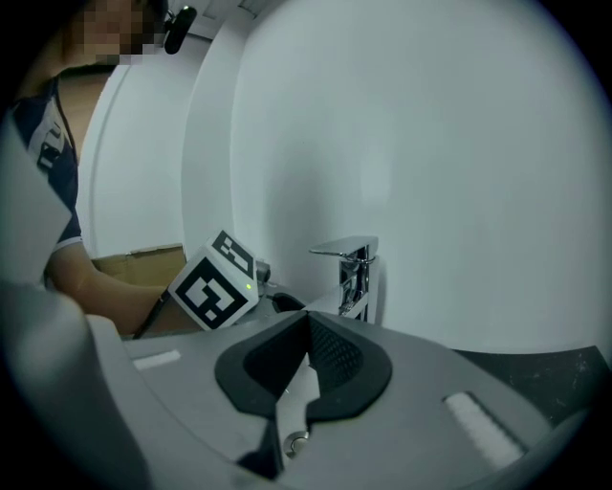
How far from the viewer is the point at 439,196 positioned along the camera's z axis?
0.145 metres

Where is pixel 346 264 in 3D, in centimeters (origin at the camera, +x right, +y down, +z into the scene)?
(4.6, 2.7, 16.7)

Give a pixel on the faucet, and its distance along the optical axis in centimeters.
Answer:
(354, 270), 16.3 centimeters

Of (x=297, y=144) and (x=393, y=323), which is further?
(x=297, y=144)

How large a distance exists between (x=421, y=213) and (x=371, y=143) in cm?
13.4

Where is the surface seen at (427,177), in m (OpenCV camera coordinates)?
(0.160, -0.086, 0.151)

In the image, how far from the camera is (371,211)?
0.213 m

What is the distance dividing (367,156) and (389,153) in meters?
0.035

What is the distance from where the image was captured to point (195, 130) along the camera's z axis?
1.309 ft

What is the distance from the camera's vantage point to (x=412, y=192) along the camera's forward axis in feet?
0.553

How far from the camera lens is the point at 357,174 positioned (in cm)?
21.9

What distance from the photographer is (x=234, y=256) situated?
0.132 m

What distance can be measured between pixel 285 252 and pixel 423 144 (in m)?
0.342

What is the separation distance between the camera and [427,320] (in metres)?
0.165

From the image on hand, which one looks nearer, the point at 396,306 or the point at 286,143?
the point at 396,306

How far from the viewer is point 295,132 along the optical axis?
0.941 ft

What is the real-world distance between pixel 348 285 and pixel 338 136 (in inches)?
9.94

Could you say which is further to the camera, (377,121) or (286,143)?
(286,143)
